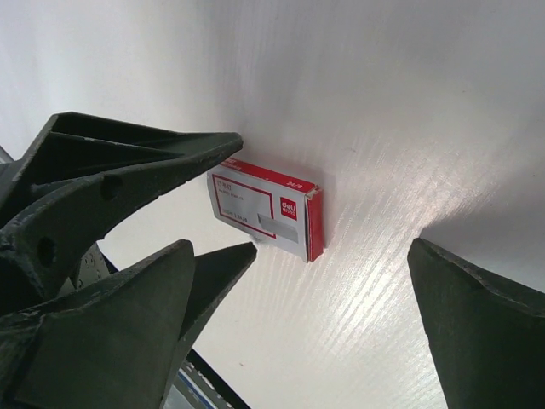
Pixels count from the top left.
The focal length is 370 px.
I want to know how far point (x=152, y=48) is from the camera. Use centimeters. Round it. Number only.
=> 21
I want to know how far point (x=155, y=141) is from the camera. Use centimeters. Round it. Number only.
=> 17
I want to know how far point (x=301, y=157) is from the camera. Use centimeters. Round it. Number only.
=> 17
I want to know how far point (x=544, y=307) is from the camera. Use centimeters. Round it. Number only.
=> 7
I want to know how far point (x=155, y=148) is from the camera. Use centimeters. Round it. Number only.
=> 17
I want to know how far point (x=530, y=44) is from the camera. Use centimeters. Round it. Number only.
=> 9
